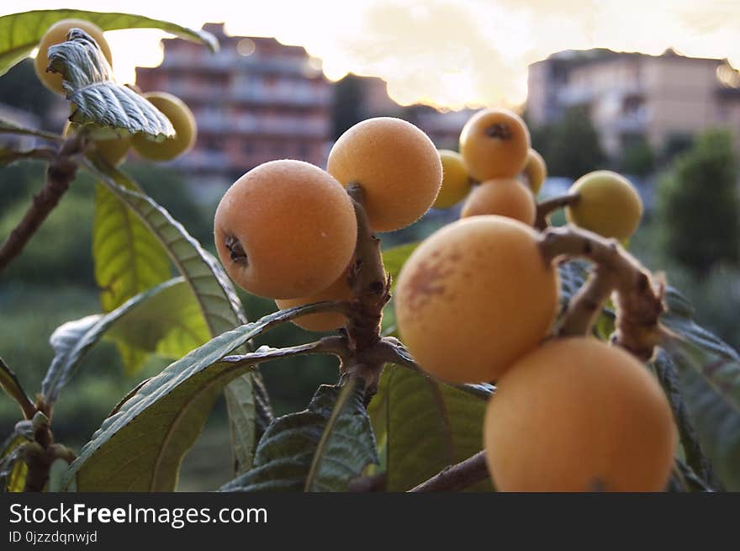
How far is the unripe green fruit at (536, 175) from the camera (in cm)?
40.8
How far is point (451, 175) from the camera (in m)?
0.39
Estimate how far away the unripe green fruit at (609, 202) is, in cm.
36.6
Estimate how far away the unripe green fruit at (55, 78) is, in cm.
32.1
